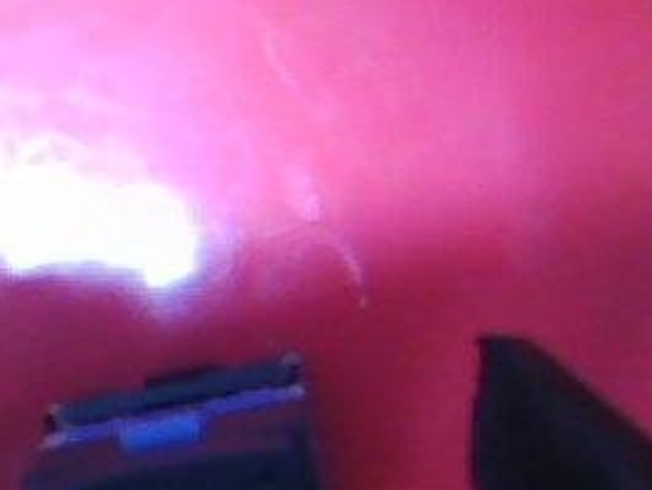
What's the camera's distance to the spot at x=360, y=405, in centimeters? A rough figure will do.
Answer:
That's 16 cm.
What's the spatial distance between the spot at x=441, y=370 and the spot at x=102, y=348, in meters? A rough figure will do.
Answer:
Roughly 0.04 m.
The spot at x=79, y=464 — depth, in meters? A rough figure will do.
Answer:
Depth: 0.12 m.
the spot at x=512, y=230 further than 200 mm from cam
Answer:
no
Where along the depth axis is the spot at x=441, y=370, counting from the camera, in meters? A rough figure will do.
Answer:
I'd estimate 0.16 m.
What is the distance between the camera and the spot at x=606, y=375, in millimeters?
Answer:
It's roughly 157 mm from the lens.
